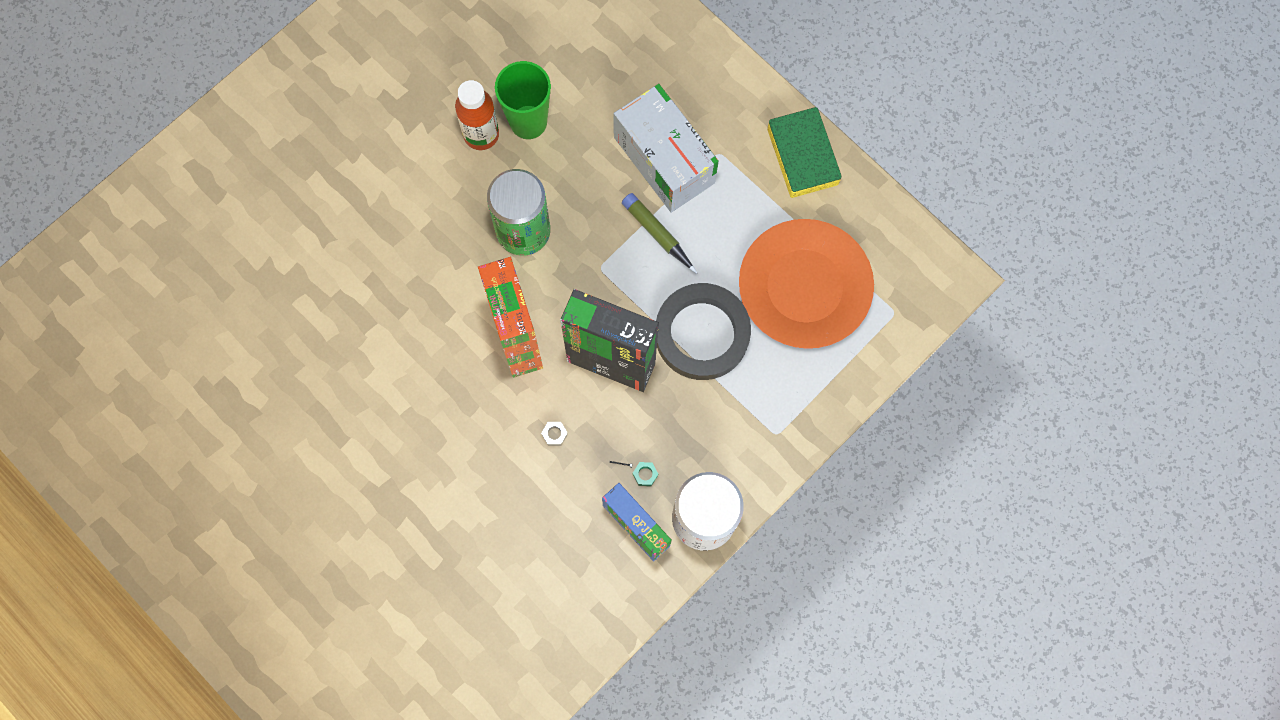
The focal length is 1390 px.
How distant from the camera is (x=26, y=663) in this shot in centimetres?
109.9

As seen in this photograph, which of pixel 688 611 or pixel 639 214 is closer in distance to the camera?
pixel 639 214

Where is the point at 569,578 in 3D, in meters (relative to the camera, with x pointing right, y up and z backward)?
(-0.080, -0.249, -1.586)

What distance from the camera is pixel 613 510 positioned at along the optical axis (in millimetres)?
1537

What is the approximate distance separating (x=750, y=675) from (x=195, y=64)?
1472 mm

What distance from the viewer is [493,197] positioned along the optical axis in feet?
5.137

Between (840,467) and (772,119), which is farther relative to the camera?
(840,467)

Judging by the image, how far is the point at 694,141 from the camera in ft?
5.355

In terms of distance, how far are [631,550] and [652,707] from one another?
0.767 metres

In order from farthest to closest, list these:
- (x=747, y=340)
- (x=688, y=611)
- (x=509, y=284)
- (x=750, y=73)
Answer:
(x=688, y=611) → (x=750, y=73) → (x=747, y=340) → (x=509, y=284)

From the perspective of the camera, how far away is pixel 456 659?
156.3 cm

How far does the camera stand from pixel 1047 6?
8.488 feet

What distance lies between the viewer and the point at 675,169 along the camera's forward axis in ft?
5.326

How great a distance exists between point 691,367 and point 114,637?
682 mm

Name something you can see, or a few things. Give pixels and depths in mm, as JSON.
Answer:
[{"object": "plate", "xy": [806, 283], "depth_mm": 1666}, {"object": "can", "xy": [707, 510], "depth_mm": 1495}]

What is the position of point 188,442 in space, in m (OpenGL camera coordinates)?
(-0.525, -0.096, -1.619)

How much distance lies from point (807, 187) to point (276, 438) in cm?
69.4

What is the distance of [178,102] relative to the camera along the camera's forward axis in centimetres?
252.3
